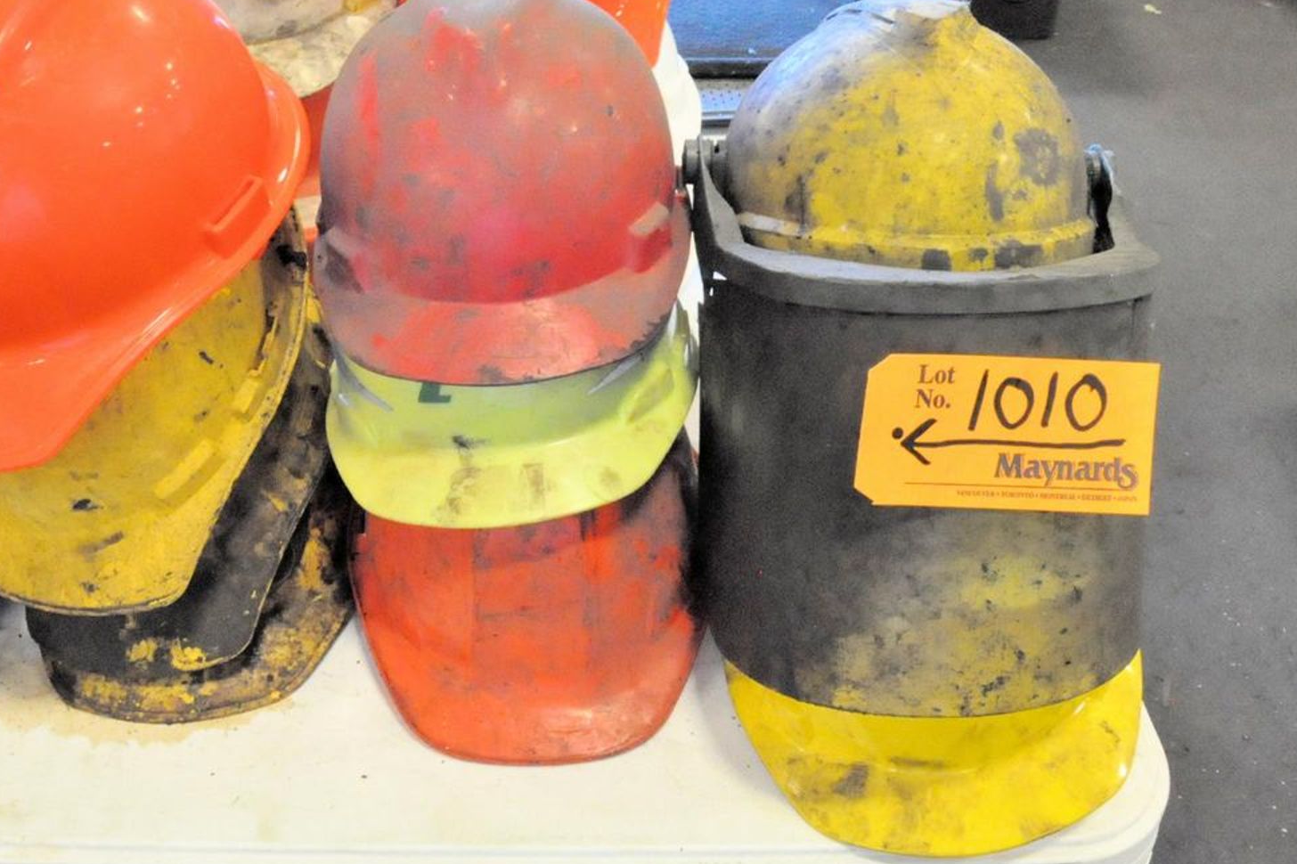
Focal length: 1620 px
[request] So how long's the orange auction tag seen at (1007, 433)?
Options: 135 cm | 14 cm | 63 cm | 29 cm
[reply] 14 cm
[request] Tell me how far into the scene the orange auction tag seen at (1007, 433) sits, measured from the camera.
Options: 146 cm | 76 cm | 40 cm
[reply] 76 cm
